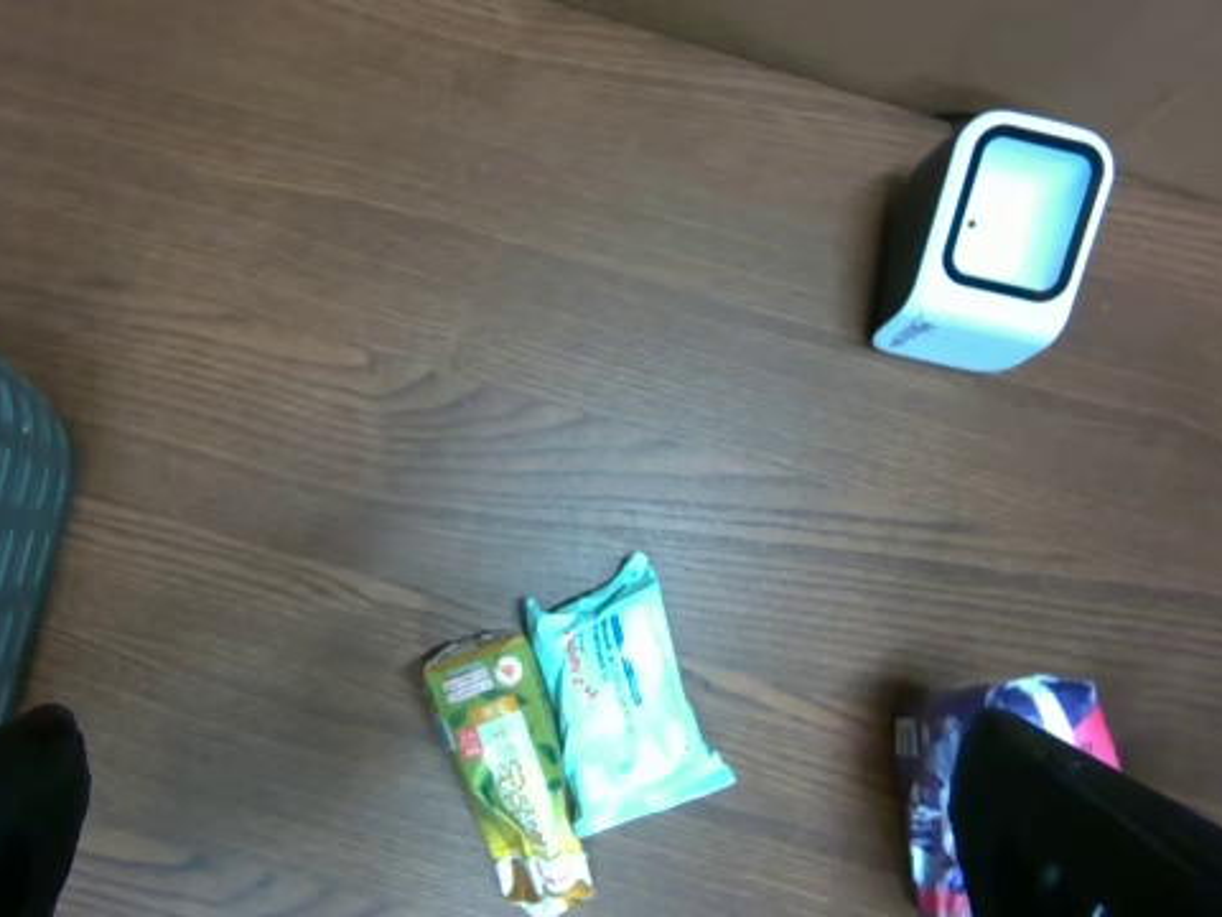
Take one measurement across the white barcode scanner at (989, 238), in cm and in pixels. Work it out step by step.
Physical size ≈ 13.9 cm
Edges: (950, 366), (1027, 115)
Size in pixels = sqrt((1027 - 950)^2 + (366 - 115)^2) = 263 px
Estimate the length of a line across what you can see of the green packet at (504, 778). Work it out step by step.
Physical size ≈ 5.1 cm
Edges: (466, 792), (561, 758)
Size in pixels = sqrt((561 - 466)^2 + (792 - 758)^2) = 101 px
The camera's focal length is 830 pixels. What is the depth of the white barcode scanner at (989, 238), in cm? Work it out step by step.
Distance from the camera = focal length * physical size / size in pixels = 830 * 13.9 / 263 = 43.9 cm
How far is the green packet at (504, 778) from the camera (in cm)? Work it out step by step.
Distance from the camera = focal length * physical size / size in pixels = 830 * 5.1 / 101 = 41.9 cm
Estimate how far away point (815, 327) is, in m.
0.503
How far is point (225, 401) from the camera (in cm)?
46.7
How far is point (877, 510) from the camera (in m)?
0.488
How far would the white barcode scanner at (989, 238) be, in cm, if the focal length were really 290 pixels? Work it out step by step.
Distance from the camera = focal length * physical size / size in pixels = 290 * 13.9 / 263 = 15.3 cm
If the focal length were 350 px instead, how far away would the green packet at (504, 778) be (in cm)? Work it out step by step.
Distance from the camera = focal length * physical size / size in pixels = 350 * 5.1 / 101 = 17.7 cm
